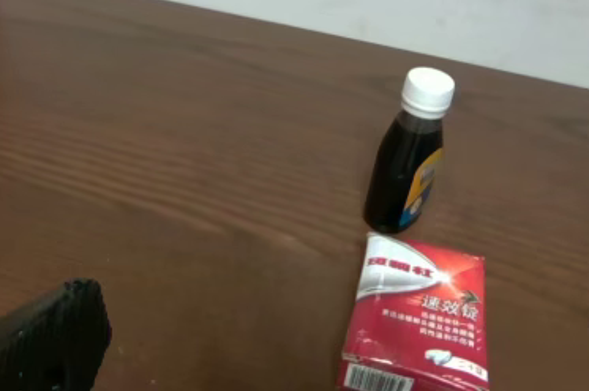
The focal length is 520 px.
Q: From the camera's view, is it false that the small dark bottle located at x=409, y=152 is to the left of the gripper?
A: yes
Q: Taking rightward in the camera view as positive, is the sideways position of the small dark bottle located at x=409, y=152 minus that of the gripper negative or positive?
A: positive
Q: If this photo were rotated 180 degrees, would the red box located at x=414, y=353 end up right of centre?
A: no
